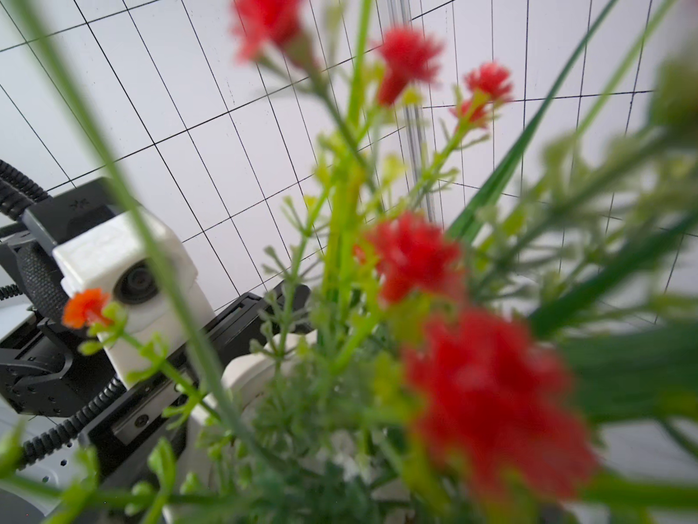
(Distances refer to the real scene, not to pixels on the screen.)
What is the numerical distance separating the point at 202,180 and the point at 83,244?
0.54 meters

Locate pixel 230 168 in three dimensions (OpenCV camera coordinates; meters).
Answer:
(-0.248, -0.181, 0.585)

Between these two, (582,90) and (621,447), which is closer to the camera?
(621,447)

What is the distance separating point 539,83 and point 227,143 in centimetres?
54.0

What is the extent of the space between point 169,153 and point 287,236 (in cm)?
28.7

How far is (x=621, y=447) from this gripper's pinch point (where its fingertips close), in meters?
0.45

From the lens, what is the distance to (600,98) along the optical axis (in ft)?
1.33

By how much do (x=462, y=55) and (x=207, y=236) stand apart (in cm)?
59.6

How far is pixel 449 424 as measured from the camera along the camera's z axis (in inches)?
1.50

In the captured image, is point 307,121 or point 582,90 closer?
point 582,90

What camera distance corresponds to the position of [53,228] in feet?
0.29

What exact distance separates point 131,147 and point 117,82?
0.315ft

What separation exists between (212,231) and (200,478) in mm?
616

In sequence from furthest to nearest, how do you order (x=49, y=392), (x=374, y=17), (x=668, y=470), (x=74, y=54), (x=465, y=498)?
(x=374, y=17) > (x=74, y=54) > (x=668, y=470) > (x=49, y=392) > (x=465, y=498)

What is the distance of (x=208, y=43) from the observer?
496mm

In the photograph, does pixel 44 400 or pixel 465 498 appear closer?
pixel 465 498

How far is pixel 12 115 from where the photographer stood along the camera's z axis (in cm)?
40.2

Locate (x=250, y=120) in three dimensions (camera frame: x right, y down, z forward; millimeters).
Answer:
(-201, -266, 573)

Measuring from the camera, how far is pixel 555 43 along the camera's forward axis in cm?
43.5

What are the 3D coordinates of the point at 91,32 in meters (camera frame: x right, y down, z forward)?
(-0.404, -0.335, 0.419)

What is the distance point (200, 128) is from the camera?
53.5 centimetres

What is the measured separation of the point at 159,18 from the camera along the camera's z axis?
1.482ft

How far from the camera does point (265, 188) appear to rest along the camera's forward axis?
633 mm

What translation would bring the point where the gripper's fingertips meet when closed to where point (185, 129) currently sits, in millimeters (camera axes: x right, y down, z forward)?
(-301, -282, 429)

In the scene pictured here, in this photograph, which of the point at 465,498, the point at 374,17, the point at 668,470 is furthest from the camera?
the point at 374,17

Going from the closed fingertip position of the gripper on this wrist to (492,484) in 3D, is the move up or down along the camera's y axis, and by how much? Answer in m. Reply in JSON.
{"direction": "up", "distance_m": 0.026}

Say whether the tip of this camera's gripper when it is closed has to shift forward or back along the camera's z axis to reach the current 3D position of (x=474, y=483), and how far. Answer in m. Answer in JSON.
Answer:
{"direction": "back", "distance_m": 0.059}
